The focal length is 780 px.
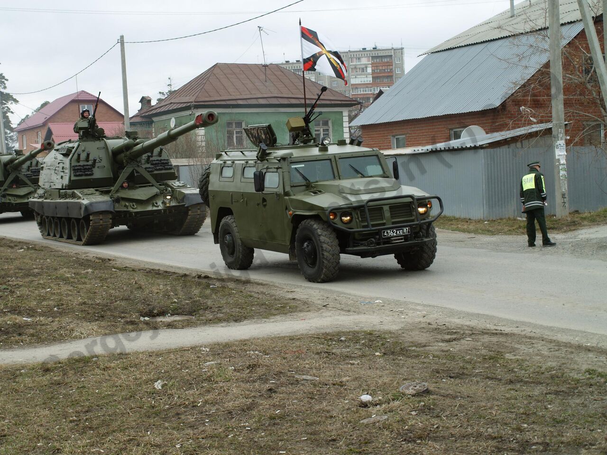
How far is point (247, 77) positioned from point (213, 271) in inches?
1313

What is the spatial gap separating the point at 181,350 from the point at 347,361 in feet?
5.72

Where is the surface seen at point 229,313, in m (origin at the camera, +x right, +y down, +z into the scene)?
(-0.91, 1.06, 9.66)

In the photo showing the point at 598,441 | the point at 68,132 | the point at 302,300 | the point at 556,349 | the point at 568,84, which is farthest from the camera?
the point at 68,132

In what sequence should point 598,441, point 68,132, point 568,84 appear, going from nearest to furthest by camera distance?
point 598,441, point 568,84, point 68,132

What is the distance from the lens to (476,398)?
5.53m

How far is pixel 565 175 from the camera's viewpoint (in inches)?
719

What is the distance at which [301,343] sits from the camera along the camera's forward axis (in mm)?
7562

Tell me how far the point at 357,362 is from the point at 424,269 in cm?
630

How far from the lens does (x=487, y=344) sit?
7320mm

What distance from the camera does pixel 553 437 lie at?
472cm

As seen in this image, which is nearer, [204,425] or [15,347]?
[204,425]

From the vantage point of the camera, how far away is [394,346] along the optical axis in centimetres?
738

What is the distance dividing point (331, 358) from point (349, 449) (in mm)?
2191

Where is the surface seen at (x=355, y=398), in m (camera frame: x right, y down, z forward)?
(0.38, 1.24, 5.66)

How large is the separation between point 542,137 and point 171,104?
2619 cm

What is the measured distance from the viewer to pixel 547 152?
21.8 meters

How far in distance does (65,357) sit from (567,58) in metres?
22.2

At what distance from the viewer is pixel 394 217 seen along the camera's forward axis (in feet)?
38.8

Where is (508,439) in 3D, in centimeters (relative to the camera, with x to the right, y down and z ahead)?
(124, 128, 474)

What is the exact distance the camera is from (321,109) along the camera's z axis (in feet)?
149

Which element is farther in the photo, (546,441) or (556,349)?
(556,349)

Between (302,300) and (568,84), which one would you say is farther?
(568,84)
